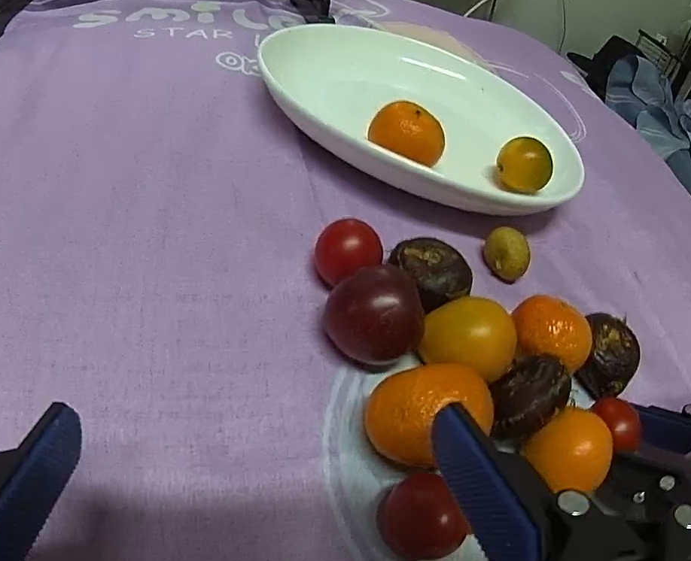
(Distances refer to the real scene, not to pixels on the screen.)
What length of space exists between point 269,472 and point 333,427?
0.030 metres

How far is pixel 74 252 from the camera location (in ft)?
0.577

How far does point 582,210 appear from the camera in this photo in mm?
333

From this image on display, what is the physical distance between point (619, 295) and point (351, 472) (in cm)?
22.9

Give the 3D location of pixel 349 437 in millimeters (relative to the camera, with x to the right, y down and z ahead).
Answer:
(3, 57, 164)

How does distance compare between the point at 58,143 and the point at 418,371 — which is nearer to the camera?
the point at 418,371

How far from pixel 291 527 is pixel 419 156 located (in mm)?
201

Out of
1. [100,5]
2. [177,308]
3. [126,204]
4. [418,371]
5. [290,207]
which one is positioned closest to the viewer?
[418,371]

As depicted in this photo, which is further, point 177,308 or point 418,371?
point 177,308

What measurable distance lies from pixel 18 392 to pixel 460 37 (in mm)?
586

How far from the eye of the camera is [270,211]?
22.8cm

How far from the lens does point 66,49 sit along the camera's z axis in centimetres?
29.1

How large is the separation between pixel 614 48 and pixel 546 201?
46.16 inches

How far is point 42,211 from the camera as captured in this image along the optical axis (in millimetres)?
184

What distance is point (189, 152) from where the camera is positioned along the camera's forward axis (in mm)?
242

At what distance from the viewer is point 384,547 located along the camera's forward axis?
13.9cm

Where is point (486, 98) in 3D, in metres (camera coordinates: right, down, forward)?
(0.139, -0.168, 0.400)

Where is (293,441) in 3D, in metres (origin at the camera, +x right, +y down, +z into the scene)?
(-0.017, 0.057, 0.156)

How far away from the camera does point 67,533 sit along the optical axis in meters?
0.108

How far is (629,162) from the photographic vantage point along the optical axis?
434mm

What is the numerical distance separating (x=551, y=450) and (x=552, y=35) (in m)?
1.428

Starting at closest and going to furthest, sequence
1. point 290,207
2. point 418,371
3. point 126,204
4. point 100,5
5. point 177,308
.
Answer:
point 418,371 < point 177,308 < point 126,204 < point 290,207 < point 100,5

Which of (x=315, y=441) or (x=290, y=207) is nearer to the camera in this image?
(x=315, y=441)
